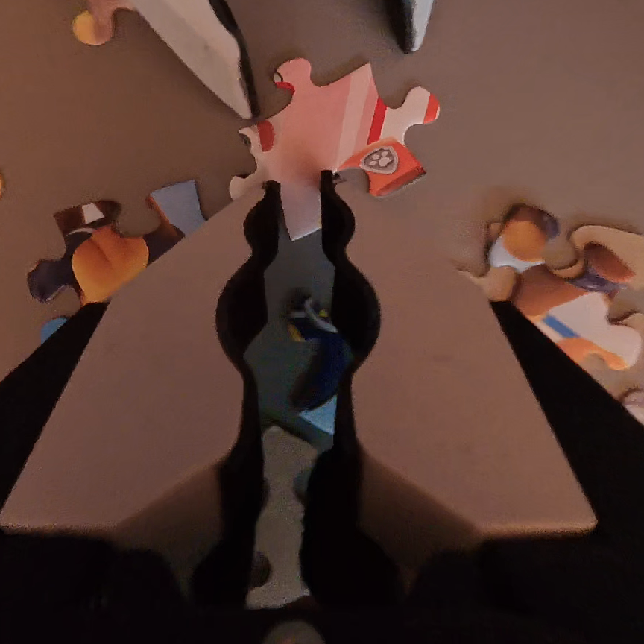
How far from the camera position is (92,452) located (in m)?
0.07

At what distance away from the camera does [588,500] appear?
0.07 m

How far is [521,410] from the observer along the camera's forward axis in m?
0.08

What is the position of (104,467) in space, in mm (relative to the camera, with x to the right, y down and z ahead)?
(-25, 16, 71)

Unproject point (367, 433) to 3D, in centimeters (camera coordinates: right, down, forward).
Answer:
(0.5, 1.3, 7.6)

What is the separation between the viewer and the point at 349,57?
0.15m

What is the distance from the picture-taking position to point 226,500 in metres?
0.07

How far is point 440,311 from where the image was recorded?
94 millimetres

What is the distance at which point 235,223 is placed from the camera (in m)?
0.11

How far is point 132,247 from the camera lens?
0.502 ft

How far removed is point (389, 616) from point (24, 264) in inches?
5.31

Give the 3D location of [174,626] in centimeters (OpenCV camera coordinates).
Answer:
(-1.3, 2.5, 5.5)

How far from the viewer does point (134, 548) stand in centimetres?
6.6
